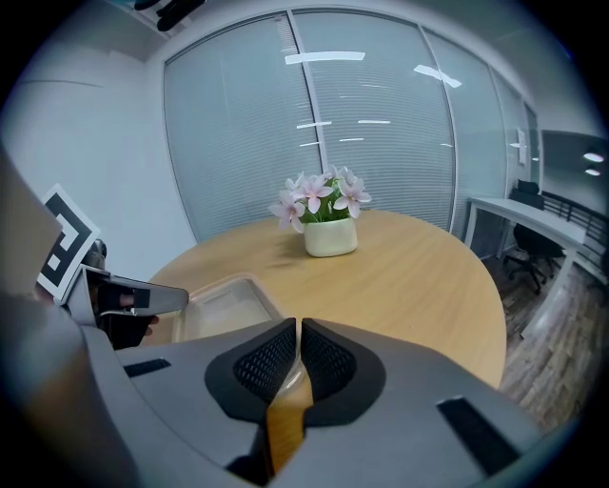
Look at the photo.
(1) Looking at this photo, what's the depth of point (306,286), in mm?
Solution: 239
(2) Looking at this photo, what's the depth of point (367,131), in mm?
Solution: 693
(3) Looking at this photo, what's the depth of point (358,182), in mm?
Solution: 226
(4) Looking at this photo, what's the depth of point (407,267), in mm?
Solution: 232
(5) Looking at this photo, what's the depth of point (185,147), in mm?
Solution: 720
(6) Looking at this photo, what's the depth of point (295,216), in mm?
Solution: 235
